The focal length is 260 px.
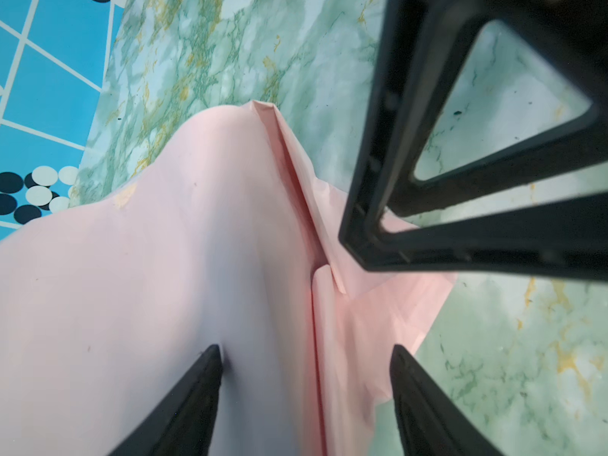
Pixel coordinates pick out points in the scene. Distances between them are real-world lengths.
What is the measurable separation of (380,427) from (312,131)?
170 mm

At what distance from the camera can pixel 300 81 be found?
0.190m

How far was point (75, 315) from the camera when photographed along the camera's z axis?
0.112 m

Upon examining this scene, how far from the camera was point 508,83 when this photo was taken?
0.427ft

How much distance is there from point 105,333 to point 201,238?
56 millimetres

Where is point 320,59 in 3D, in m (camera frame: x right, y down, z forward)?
(0.012, -0.117, 0.183)

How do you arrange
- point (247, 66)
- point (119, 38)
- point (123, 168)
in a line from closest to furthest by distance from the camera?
point (247, 66), point (123, 168), point (119, 38)

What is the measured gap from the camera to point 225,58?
0.230 m

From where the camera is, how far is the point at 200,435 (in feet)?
0.260

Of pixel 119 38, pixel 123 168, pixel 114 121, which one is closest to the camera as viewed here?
pixel 123 168

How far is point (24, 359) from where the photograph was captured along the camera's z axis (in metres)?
0.106

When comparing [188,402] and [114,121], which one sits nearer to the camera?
[188,402]

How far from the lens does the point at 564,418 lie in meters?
0.111

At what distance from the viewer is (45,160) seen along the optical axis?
1.087 ft

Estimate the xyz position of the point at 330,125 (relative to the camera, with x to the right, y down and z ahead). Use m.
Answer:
(0.018, -0.067, 0.174)

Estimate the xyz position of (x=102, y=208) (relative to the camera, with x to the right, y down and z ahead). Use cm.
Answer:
(-10.5, -1.0, 13.1)

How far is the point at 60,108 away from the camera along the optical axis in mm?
331

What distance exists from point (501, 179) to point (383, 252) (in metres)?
0.044

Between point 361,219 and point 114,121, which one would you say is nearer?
point 361,219

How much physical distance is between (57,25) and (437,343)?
1.700 feet

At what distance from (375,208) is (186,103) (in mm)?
252

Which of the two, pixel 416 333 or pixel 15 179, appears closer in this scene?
pixel 416 333

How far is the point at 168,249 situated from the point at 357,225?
85 mm
